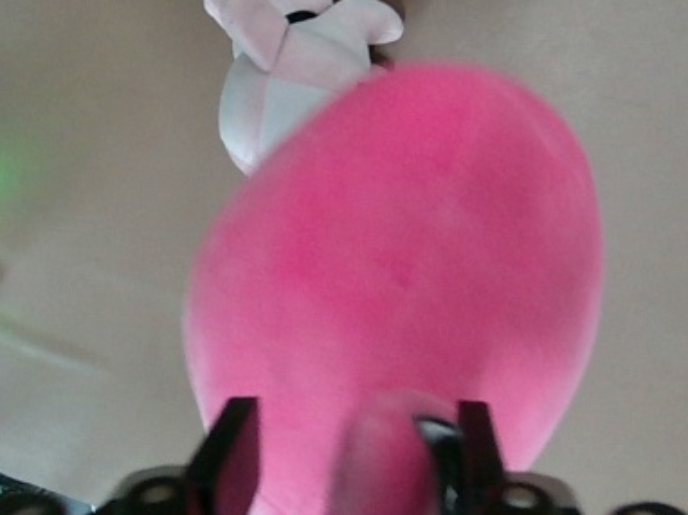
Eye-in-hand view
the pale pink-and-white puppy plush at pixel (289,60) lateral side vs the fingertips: left
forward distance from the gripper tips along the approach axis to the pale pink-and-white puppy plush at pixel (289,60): 246 millimetres
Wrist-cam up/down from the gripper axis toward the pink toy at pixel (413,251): up
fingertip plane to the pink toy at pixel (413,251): 29 millimetres
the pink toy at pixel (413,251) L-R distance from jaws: right 14 millimetres
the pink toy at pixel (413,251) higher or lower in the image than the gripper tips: higher
